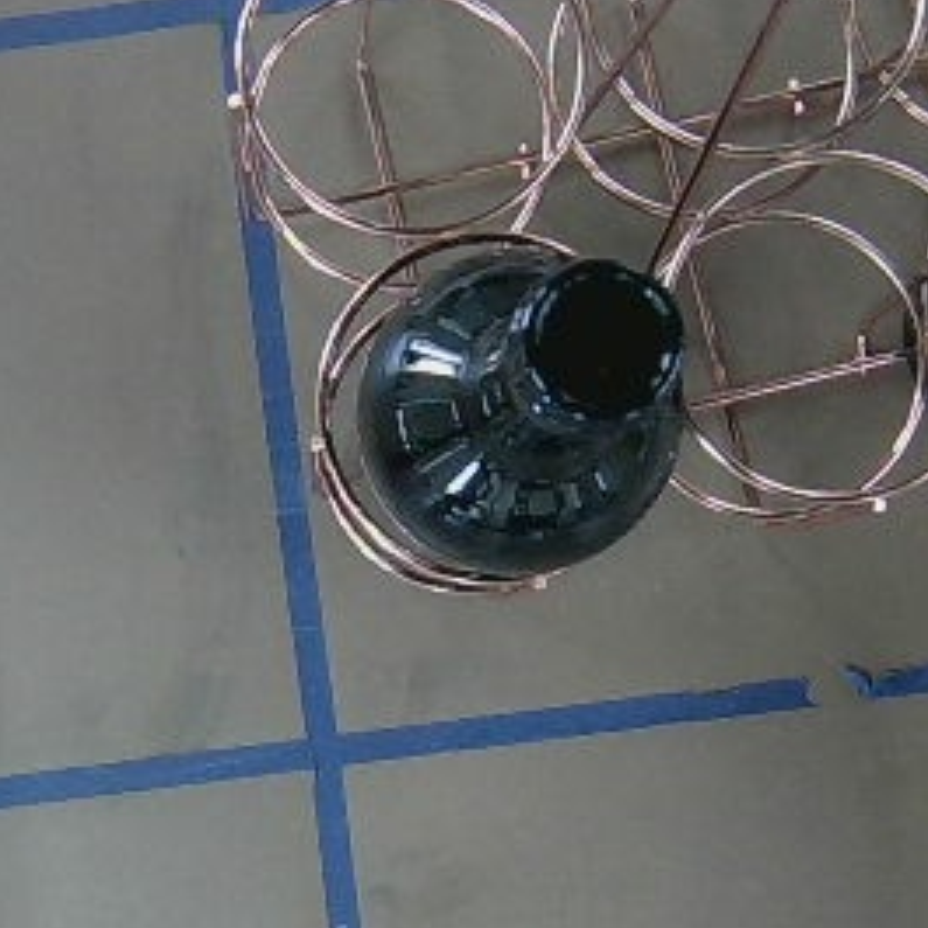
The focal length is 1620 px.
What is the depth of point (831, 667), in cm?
51.2
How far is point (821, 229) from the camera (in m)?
0.47
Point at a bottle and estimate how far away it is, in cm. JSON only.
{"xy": [516, 393], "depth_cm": 27.2}
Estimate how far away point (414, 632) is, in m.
0.51
